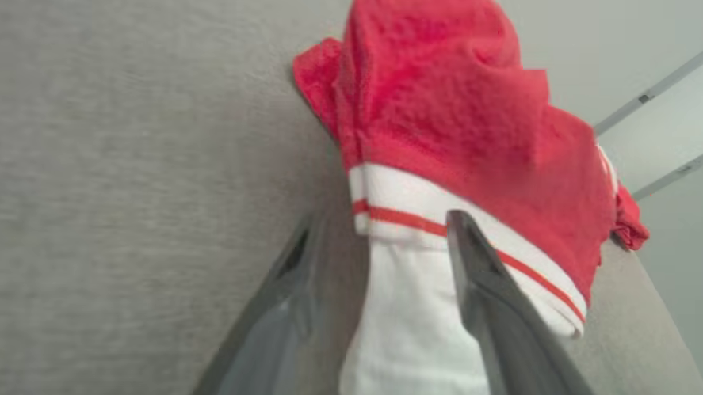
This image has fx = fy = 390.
The depth at point (316, 45) is 24 centimeters.
Relative to the camera, point (158, 180) is deeper than point (28, 324) by 4 centimeters.
The estimated depth of point (522, 328) from the camera is 7 centimeters.
Between point (82, 32) and point (602, 9), the lens is nearest to point (82, 32).
The distance from the camera to point (319, 176) is 19 centimeters.
Measured point to point, point (158, 180) and point (602, 9) are 101 centimeters apart.
